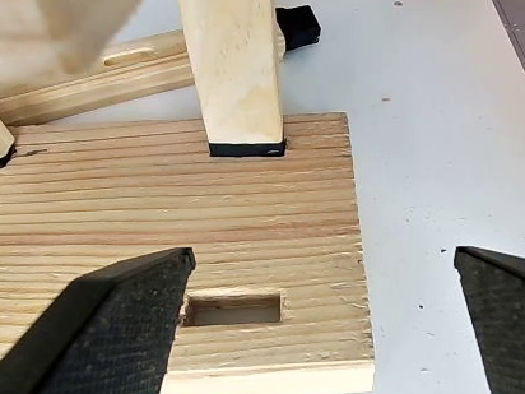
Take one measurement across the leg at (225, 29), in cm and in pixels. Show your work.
Real size ≈ 3.7 cm
Endpoints: (185, 32), (273, 26)
Size in pixels = √((273 - 185)² + (32 - 26)²) = 88 px
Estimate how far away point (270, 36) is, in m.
0.16
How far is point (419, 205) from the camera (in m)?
0.21
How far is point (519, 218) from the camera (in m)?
0.20
